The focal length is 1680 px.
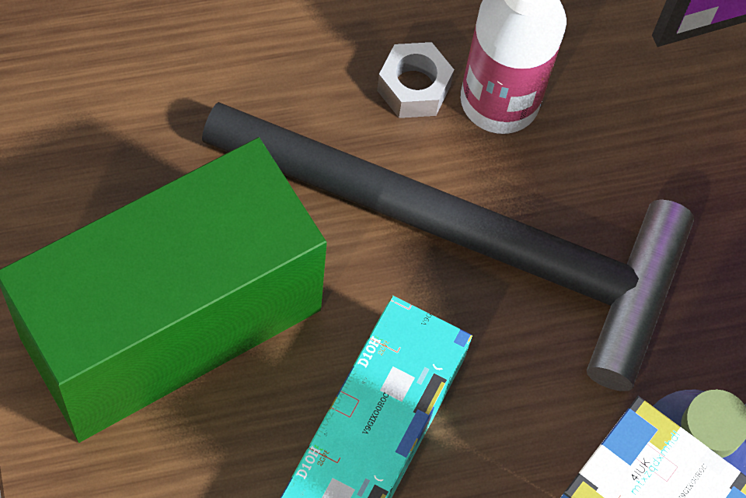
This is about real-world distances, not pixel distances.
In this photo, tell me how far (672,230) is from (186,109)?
0.954 ft

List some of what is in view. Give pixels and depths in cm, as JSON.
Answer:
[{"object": "hammer", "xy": [494, 235], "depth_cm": 94.0}]

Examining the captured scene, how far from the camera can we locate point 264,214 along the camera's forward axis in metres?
0.85

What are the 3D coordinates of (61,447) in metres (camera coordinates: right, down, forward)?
(-0.168, 0.106, 0.903)

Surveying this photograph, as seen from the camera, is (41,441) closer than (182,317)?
No

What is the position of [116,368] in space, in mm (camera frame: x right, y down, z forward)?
(-128, 60, 838)

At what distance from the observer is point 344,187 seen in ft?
3.12

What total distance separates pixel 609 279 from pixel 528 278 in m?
0.05

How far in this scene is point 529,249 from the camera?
0.94 metres

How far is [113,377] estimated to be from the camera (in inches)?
33.29

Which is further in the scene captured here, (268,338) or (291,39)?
(291,39)

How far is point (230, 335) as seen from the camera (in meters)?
0.89

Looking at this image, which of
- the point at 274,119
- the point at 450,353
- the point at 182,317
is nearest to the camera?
the point at 182,317

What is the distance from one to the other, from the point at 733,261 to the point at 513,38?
192 millimetres

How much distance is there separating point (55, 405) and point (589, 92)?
0.36 metres

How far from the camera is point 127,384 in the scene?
867 mm

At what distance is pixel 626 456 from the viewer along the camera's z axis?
72.1 centimetres

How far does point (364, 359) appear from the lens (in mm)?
891
